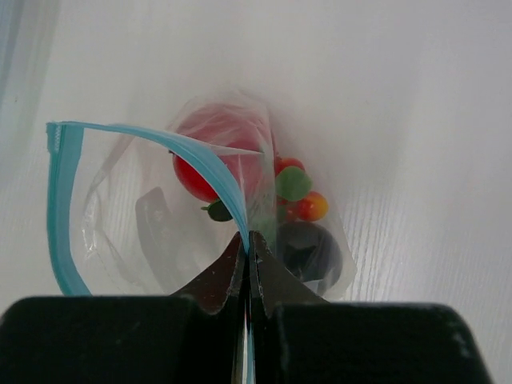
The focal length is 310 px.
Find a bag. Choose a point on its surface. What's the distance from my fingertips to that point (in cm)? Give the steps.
Where the fingertips would meet: pixel (248, 237), depth ≈ 14.9 cm
Bag: pixel (145, 200), depth ≈ 29.0 cm
Forward = object depth - fingertip depth = 29.0 - 14.9 = 14.1 cm
Right of the fingertips ≈ -9.9 cm
Down from the fingertips ≈ -1.5 cm
Distance = sqrt(forward^2 + right^2 + down^2) = sqrt(14.1^2 + (-9.9)^2 + (-1.5)^2) = 17.3 cm
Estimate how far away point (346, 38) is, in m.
0.269
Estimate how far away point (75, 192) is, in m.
0.298
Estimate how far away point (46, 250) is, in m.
0.298
